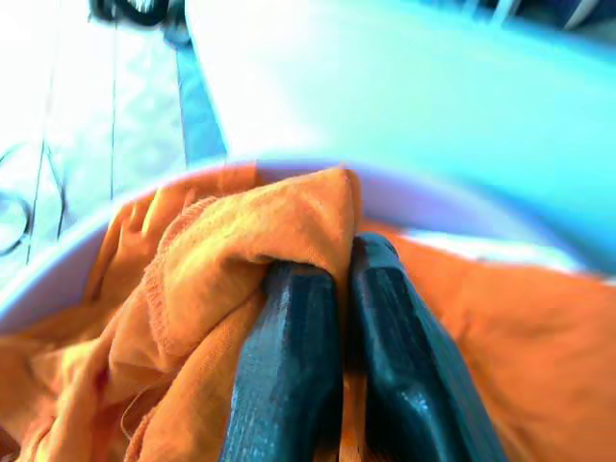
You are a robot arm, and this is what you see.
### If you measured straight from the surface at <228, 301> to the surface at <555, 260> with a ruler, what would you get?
154 mm

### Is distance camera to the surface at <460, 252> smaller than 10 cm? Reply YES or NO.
NO

